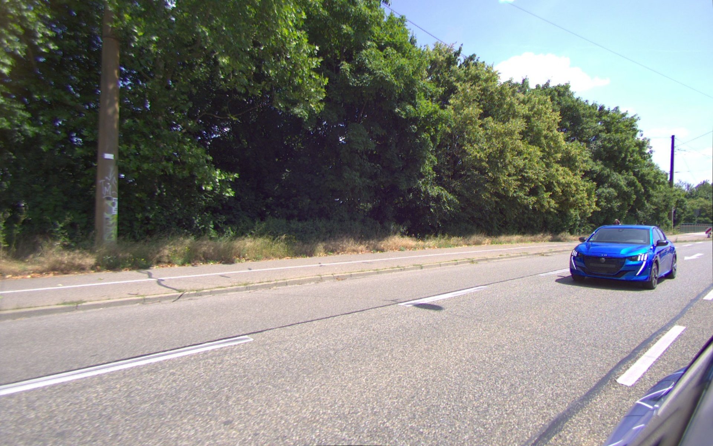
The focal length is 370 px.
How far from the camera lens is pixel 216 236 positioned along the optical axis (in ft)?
44.0

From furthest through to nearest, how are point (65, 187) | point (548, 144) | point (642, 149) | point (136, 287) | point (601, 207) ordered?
point (642, 149) > point (601, 207) > point (548, 144) > point (65, 187) > point (136, 287)

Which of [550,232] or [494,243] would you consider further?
[550,232]

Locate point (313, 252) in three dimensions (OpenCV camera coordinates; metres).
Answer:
(-1.40, 1.18, 13.41)

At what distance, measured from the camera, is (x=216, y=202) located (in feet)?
47.9

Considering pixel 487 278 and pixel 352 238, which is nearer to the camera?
pixel 487 278

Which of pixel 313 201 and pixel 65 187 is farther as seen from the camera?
pixel 313 201

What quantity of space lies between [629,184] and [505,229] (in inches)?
633

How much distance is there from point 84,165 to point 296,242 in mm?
7194

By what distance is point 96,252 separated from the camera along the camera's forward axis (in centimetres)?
929

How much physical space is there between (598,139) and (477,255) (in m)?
26.5

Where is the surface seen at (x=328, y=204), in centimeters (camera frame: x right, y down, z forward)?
(-104, -58, 1627)

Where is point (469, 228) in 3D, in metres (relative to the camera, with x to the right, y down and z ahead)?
(6.81, 0.53, 21.28)

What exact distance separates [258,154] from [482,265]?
1022 cm

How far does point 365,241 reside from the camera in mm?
15782

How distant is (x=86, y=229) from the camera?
36.3 feet

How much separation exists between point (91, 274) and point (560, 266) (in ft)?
44.5

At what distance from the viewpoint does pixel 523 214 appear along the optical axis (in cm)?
2414

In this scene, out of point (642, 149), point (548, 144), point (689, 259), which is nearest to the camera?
point (689, 259)

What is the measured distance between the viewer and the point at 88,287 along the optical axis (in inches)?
288

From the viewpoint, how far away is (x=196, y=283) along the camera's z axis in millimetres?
8046

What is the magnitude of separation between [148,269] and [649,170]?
40.3 metres

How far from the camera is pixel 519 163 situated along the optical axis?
68.1 feet
